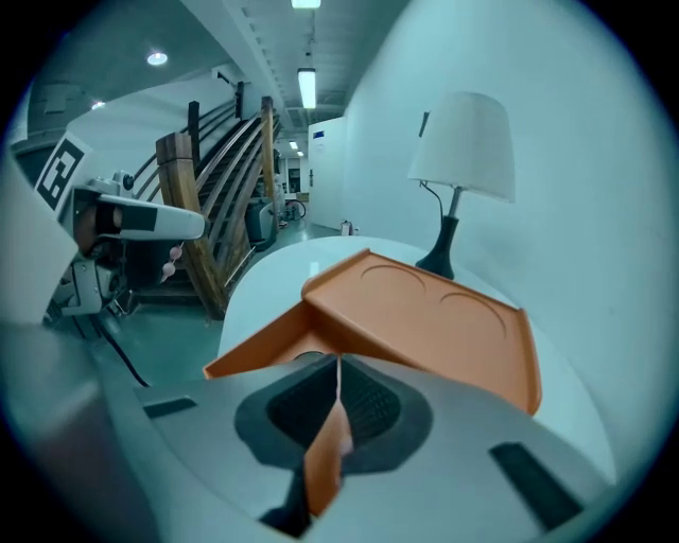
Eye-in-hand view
Taking point (445, 325) as the reference, how far behind it is point (403, 263) in depth in cm?
=> 8.9 centimeters
Which of point (367, 293) and the wooden staircase at (228, 192) is the camera farther from?
=> The wooden staircase at (228, 192)
Is it more than 8 centimeters from the camera to point (452, 153)?
=> Yes
